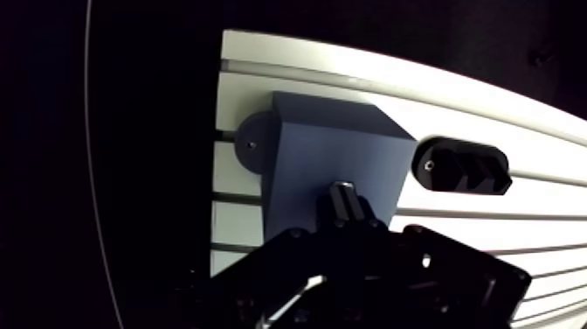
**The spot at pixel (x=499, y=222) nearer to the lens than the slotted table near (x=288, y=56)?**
no

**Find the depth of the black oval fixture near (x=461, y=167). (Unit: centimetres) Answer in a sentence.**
From the viewpoint of this photo, the black oval fixture near (x=461, y=167) is 22.7 cm away.

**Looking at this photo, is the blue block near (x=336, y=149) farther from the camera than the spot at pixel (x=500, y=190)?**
no

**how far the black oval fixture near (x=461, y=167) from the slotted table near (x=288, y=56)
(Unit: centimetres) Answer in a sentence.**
As the crow flies, the black oval fixture near (x=461, y=167) to the slotted table near (x=288, y=56) is 15.1 cm.

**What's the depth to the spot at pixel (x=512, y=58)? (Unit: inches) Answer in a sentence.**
The spot at pixel (x=512, y=58) has a depth from the camera of 8.8 in.

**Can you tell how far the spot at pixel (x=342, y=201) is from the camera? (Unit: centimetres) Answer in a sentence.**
The range from the camera to the spot at pixel (x=342, y=201) is 15.9 cm.

